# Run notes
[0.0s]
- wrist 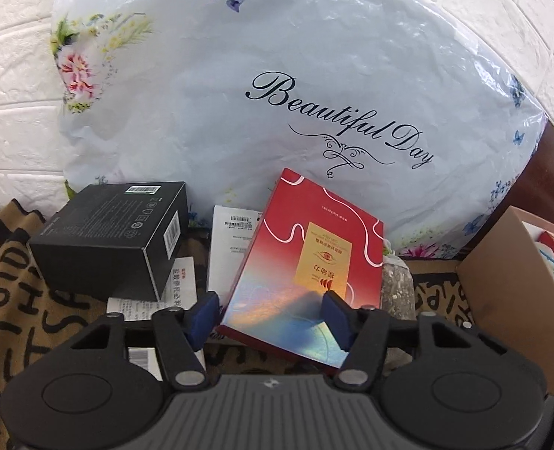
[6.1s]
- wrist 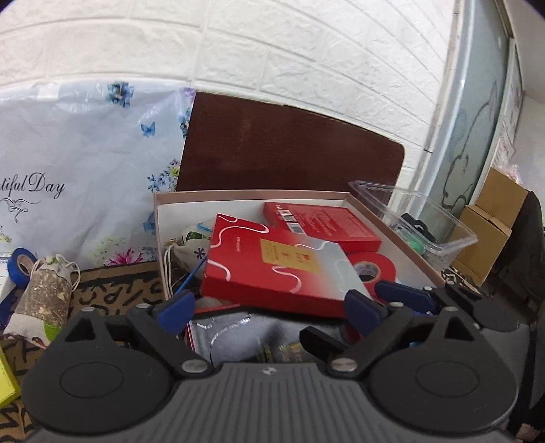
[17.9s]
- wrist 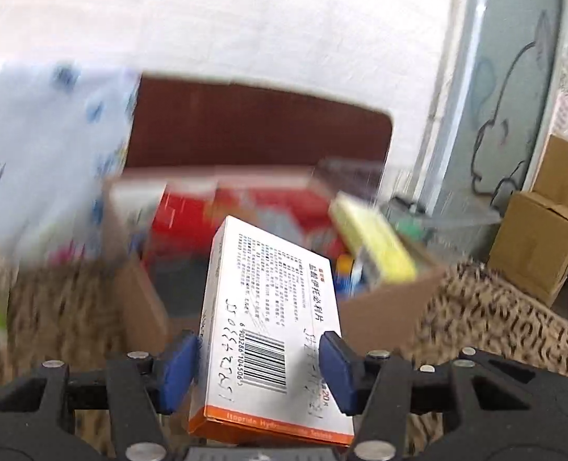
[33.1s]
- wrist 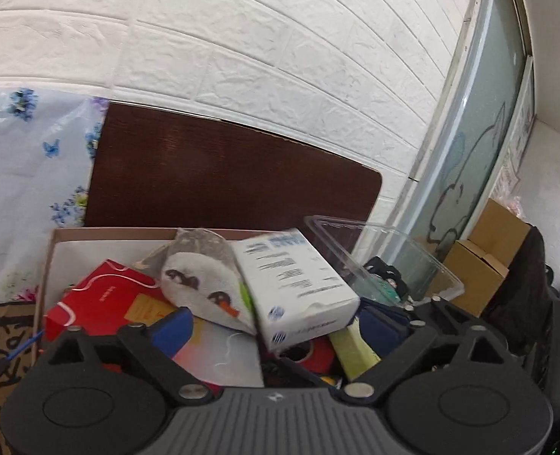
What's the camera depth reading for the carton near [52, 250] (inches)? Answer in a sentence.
I'd estimate 7.9 in.
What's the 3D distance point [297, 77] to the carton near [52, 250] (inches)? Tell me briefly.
Around 14.6 in.
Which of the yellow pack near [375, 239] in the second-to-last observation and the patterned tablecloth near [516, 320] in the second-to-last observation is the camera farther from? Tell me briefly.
Looks like the patterned tablecloth.
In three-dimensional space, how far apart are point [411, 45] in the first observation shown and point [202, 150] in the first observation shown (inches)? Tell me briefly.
Around 7.1 in, point to point.
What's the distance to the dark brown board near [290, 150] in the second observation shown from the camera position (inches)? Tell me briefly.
About 14.7 in from the camera.
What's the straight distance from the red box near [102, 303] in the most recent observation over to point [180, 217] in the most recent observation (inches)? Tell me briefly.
Just about 7.3 in.
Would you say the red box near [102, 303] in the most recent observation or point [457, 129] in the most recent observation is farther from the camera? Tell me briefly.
Point [457, 129] in the most recent observation, by depth.
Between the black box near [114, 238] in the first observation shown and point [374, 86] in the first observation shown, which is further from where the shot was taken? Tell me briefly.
point [374, 86] in the first observation shown
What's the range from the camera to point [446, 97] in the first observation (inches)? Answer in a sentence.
I'd estimate 7.1 in.
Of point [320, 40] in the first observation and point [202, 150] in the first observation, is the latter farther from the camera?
yes
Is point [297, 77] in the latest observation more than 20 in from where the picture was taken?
no
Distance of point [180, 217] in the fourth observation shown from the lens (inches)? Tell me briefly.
Depth: 12.8 in.
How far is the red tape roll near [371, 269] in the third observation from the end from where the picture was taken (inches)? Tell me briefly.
10.7 in, roughly.
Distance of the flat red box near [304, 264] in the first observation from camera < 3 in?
no
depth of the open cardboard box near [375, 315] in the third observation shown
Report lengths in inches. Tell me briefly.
Roughly 13.7 in from the viewpoint.
